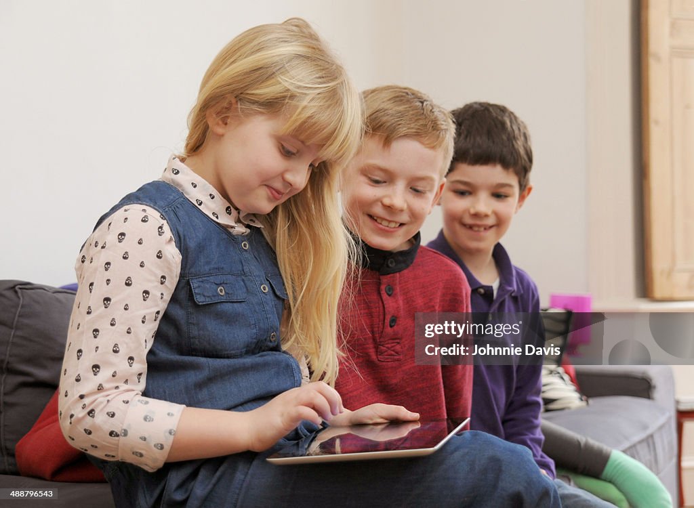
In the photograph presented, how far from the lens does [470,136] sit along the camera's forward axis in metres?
1.73

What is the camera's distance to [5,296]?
4.60 ft

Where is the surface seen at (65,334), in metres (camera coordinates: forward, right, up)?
(1.43, -0.52, -0.15)

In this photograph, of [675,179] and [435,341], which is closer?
[435,341]

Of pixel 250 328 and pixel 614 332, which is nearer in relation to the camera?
pixel 250 328

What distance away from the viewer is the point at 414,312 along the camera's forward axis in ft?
4.68

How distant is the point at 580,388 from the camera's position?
3.11 metres

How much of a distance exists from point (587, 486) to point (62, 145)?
143 centimetres

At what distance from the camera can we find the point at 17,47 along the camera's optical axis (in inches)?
64.2

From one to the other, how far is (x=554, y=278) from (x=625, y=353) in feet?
1.56

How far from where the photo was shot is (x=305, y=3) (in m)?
2.91

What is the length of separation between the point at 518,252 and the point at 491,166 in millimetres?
2164

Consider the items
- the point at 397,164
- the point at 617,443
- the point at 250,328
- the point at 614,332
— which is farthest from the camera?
the point at 614,332

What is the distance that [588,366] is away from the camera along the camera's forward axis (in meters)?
3.13

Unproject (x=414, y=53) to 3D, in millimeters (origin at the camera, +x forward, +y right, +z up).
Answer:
(4043, 348, 1035)

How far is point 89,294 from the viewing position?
2.93 feet

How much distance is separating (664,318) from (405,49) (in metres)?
1.85

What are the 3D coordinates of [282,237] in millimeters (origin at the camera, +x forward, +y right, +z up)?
(1146, -94, 24)

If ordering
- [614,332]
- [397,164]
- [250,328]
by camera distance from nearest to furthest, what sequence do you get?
1. [250,328]
2. [397,164]
3. [614,332]

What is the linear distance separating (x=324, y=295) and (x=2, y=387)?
623 mm

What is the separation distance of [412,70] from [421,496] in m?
3.42

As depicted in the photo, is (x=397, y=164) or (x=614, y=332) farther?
(x=614, y=332)

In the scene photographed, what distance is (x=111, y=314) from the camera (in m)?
0.88
